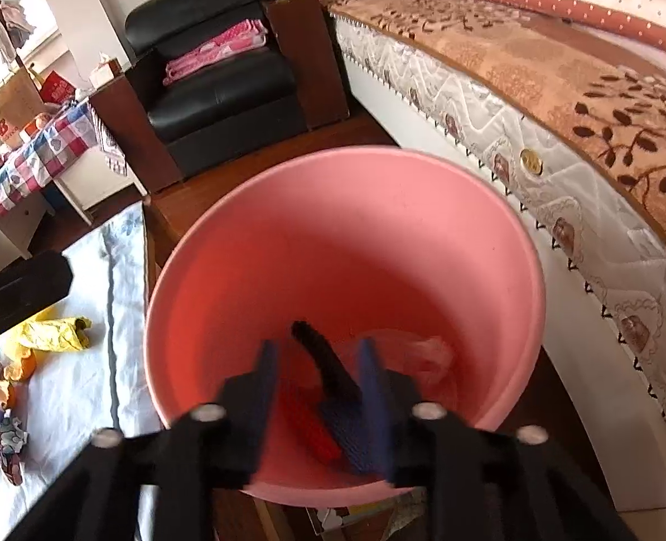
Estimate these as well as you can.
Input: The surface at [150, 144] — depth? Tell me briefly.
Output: That's 1.125 m.
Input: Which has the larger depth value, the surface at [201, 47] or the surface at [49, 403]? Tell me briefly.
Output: The surface at [201, 47] is farther.
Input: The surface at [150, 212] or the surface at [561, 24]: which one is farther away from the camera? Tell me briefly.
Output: Probably the surface at [561, 24].
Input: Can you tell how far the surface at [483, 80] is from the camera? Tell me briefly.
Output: Close to 0.396 m.
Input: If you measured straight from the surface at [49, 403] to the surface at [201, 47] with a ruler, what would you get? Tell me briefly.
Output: It's about 1.533 m.
